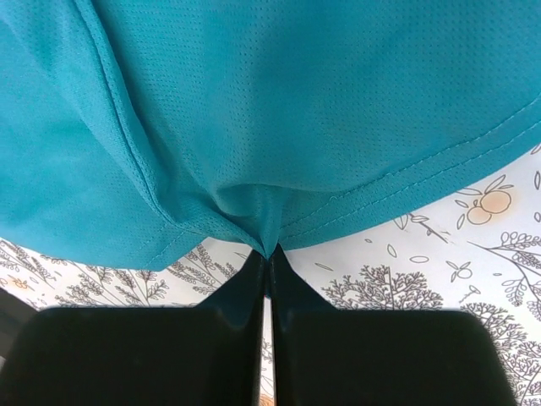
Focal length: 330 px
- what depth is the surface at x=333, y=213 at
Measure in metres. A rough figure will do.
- 0.13 metres
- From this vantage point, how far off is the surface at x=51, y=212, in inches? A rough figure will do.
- 6 inches
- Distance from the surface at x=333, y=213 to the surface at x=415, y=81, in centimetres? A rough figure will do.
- 6 centimetres
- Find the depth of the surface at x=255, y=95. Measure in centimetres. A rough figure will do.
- 10 centimetres
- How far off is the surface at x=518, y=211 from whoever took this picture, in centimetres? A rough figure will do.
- 12 centimetres
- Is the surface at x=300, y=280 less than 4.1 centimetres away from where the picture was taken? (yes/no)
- no
